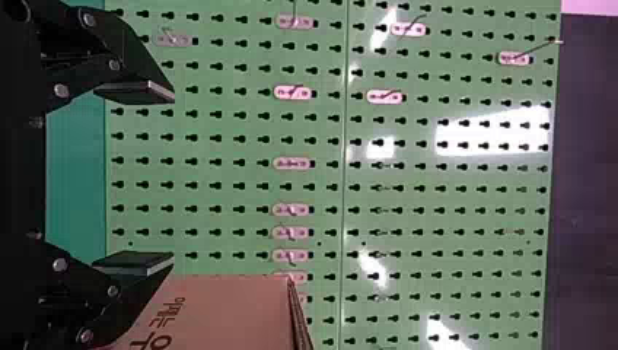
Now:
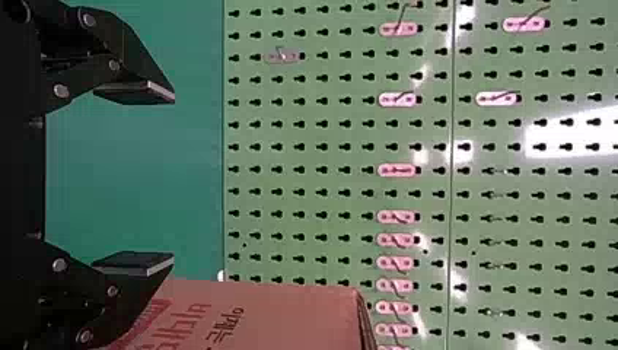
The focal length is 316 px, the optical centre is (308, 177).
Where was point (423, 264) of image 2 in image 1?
[317, 256]
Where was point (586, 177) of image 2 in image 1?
[458, 172]
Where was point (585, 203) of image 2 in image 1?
[456, 195]
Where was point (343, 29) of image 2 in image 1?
[238, 17]
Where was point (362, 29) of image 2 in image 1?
[258, 19]
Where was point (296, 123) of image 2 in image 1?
[188, 112]
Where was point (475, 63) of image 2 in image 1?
[367, 62]
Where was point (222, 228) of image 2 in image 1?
[104, 225]
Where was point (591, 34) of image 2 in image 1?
[463, 44]
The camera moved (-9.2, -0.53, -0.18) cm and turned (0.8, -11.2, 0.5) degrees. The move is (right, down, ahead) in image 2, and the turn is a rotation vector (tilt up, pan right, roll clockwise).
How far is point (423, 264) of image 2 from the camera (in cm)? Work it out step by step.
Match in image 1: (317, 256)
Lens distortion: small
With the camera's turn undone = (317, 256) rotated by (-0.8, 11.2, -0.5) degrees = (381, 262)
Parallax in x = 381 - 423 = -42 px
Pixels from centre = 381 - 308 = 73 px
Depth = (focal length * move right - pixels from centre * move ahead) / parallax = (316 * (-9.2) - 73 * (-0.18)) / (-42) = (-2907.2 - (-13.14)) / (-42) = -2894.06 / (-42) = 68.9 cm
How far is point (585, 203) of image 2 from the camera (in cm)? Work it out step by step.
Match in image 1: (456, 195)
Lens distortion: small
With the camera's turn undone = (456, 195) rotated by (-0.8, 11.2, -0.5) degrees = (540, 200)
Parallax in x = 540 - 585 = -45 px
Pixels from centre = 540 - 308 = 232 px
Depth = (focal length * move right - pixels from centre * move ahead) / parallax = (316 * (-9.2) - 232 * (-0.18)) / (-45) = (-2907.2 - (-41.76)) / (-45) = -2865.44 / (-45) = 63.7 cm
